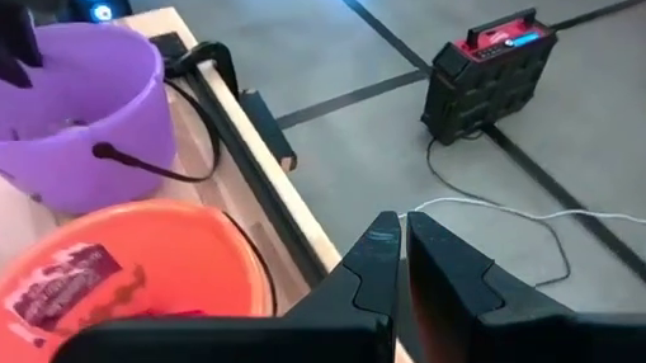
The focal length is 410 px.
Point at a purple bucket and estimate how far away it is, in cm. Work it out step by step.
Position in the image: (95, 102)
Endpoints: (71, 24), (71, 212)
Span in pixels = 212 − 24 = 188 px
Actual span ≈ 19.2 cm
Depth = focal length × actual span ÷ span in pixels = 410 × 19.2 ÷ 188 = 41.9 cm
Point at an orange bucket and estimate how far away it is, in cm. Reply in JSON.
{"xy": [154, 257], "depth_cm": 31.5}
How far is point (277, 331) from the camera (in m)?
0.034
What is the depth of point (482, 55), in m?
1.442
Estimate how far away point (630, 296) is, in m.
1.322
